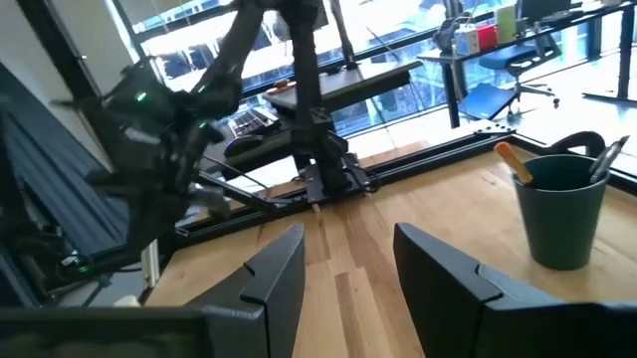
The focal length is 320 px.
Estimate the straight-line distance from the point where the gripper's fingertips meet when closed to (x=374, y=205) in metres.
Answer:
0.493

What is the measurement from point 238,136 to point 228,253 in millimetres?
552

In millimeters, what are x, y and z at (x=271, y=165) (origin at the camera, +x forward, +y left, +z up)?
(948, 158, 38)

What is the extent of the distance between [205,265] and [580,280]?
1.783ft

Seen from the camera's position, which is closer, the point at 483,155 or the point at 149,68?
the point at 149,68

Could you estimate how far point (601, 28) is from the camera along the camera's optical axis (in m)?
3.283

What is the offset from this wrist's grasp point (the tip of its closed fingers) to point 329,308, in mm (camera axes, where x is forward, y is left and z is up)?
(288, 4, -143)

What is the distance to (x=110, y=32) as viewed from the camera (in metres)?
2.956

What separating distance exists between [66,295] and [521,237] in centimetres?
307.3

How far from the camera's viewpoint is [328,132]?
0.617 metres

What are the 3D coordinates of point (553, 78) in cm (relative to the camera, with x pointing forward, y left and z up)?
(343.5, -246.7, 108.4)

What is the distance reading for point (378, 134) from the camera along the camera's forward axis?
3.569 m

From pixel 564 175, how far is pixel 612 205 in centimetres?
13.2

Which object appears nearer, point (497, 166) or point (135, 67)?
point (135, 67)

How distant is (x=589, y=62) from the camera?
344.7 cm

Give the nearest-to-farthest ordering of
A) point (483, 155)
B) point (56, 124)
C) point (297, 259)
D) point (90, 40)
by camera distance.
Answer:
point (297, 259) < point (483, 155) < point (56, 124) < point (90, 40)

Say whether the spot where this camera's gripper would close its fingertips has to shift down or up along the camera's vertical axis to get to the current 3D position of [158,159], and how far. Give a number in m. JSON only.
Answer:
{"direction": "up", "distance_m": 0.042}

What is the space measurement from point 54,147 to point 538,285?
319.8 centimetres

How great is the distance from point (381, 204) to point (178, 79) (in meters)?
3.406

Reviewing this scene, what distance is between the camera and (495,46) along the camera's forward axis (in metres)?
2.013

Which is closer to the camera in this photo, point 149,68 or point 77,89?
point 149,68

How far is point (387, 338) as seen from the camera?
336 mm

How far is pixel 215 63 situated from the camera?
47.8cm

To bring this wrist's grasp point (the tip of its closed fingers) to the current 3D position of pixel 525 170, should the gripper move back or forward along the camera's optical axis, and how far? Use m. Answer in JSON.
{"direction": "forward", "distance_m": 0.199}

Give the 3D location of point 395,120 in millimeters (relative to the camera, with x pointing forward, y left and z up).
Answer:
(3724, -817, 667)

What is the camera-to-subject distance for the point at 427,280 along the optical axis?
0.259 ft

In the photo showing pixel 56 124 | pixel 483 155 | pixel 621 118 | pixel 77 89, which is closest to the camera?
pixel 77 89
